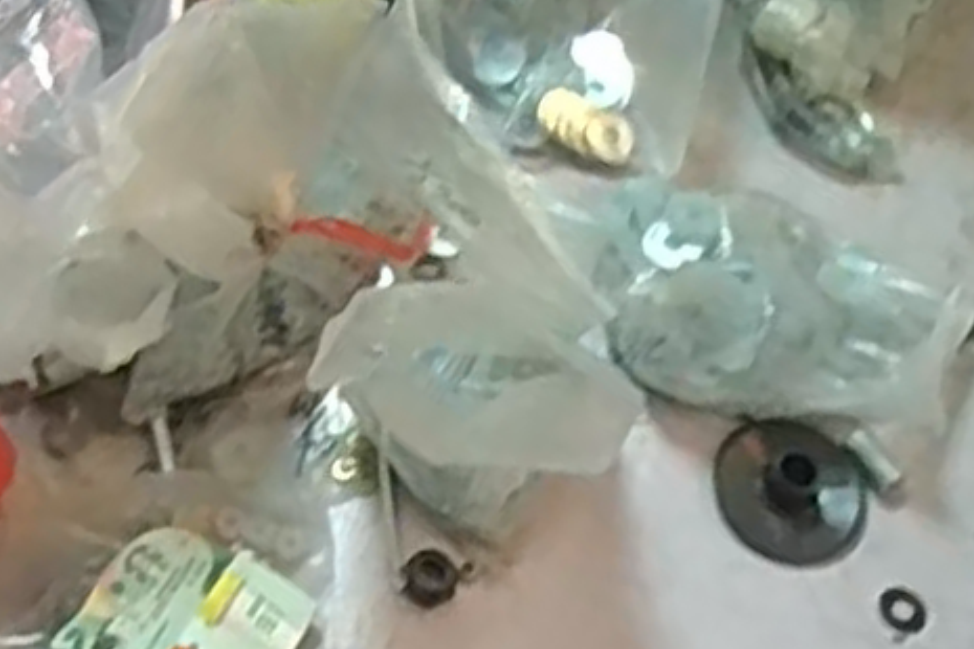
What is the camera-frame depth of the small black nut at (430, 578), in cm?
66.8
